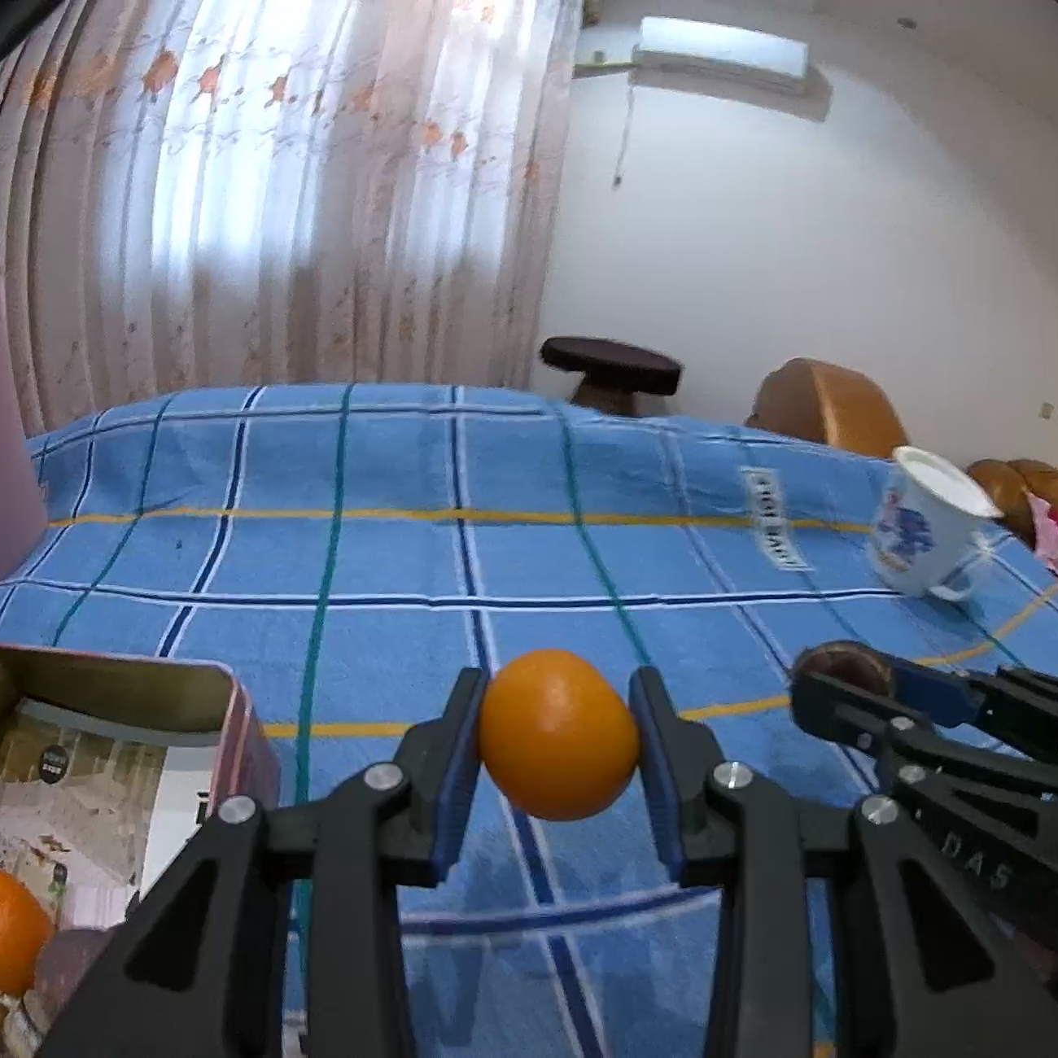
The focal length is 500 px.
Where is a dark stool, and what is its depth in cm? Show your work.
Position in the image: (620, 369)
Edge pixels: (540, 357), (672, 393)
Apparent span = sqrt((672 - 540)^2 + (393 - 357)^2) = 137 px
Actual span ≈ 55.8 cm
Depth = focal length * actual span / apparent span = 500 * 55.8 / 137 = 203.6 cm
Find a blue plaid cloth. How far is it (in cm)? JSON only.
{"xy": [349, 545], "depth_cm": 27.2}
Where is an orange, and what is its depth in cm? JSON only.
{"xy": [557, 736], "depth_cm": 9.2}
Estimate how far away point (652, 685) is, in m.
0.109
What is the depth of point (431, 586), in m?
0.256
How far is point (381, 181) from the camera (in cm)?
103.9
